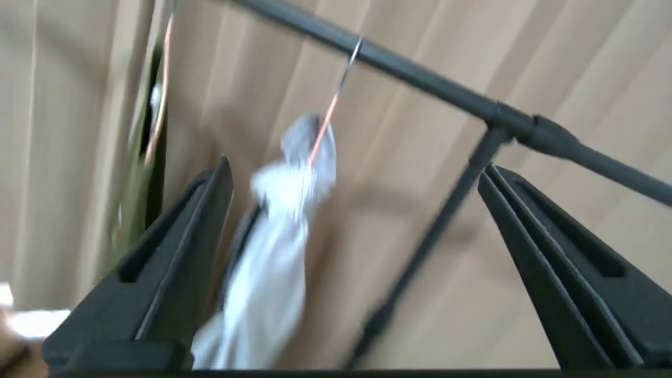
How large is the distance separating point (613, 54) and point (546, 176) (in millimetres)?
218

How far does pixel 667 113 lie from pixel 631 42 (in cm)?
14.5

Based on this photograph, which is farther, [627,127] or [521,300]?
[521,300]

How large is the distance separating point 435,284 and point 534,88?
45.6cm

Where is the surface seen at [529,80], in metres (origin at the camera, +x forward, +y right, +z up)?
(0.539, 0.316, 0.175)

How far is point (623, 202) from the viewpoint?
0.636 metres

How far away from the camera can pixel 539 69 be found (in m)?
0.529

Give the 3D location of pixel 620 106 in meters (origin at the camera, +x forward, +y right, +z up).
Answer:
(0.548, 0.471, 0.136)

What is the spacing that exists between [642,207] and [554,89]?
31.6 centimetres

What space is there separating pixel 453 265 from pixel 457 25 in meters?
0.484

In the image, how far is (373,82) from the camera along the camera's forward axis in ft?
1.896

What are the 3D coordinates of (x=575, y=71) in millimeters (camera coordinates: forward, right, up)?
(527, 383, 185)

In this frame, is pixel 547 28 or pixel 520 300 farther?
pixel 520 300

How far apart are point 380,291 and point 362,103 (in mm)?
453

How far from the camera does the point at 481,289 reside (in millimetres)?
775

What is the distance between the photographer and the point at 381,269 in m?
0.777

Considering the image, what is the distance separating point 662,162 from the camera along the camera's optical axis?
587 mm

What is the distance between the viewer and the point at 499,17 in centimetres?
49.8

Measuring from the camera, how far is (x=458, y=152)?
0.621m

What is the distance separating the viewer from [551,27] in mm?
498
